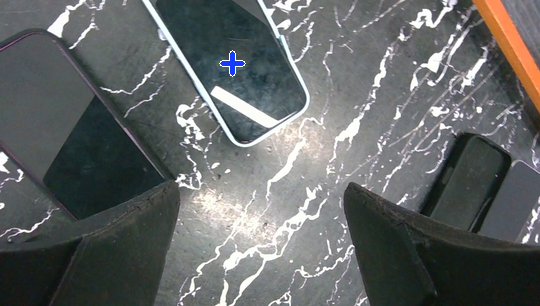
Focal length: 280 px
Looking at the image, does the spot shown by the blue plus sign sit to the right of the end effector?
no
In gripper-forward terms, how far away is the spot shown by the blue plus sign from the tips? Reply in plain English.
Measured along the approach axis, the fingertips are short of the spot shown by the blue plus sign by 0.106 meters.
